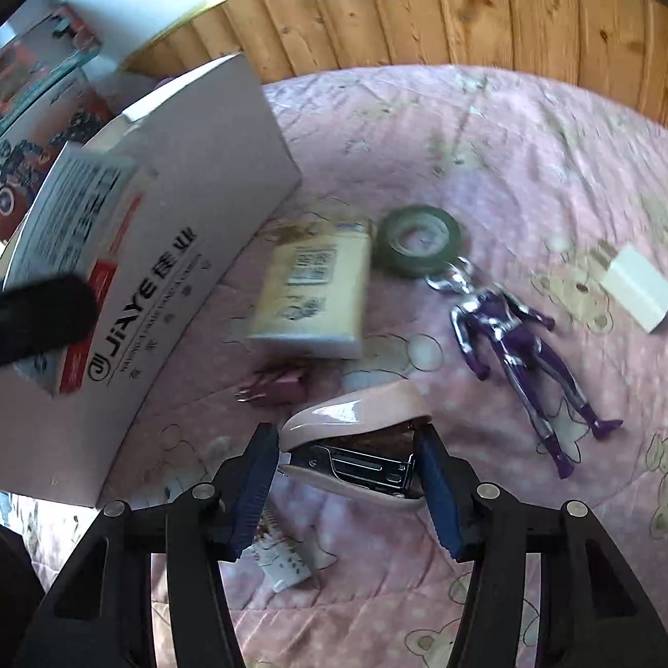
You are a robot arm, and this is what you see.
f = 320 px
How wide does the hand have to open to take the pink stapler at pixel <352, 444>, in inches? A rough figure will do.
2in.

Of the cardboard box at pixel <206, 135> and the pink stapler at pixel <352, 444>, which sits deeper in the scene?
The cardboard box.

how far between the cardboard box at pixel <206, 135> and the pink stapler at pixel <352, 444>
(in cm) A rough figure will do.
18cm.

